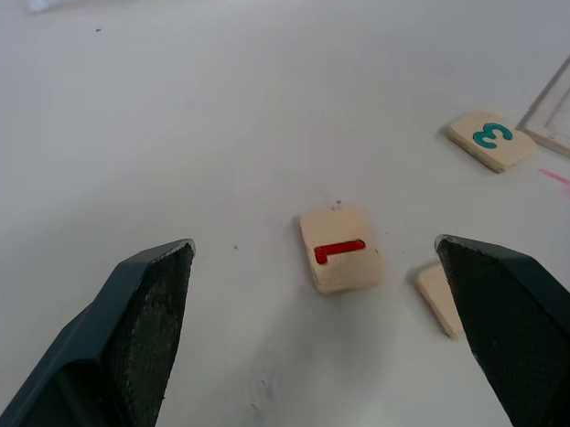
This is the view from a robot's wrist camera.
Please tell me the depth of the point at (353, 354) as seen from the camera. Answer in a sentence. It's 124 millimeters away.
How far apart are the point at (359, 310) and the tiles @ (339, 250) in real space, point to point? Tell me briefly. 25 millimeters or so.
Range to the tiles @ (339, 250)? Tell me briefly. About 146 millimeters.
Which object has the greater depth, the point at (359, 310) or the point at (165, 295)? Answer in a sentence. I think the point at (359, 310).
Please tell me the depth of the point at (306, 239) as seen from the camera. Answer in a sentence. It's about 150 millimeters away.
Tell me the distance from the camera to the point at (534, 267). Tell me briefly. About 72 millimeters.
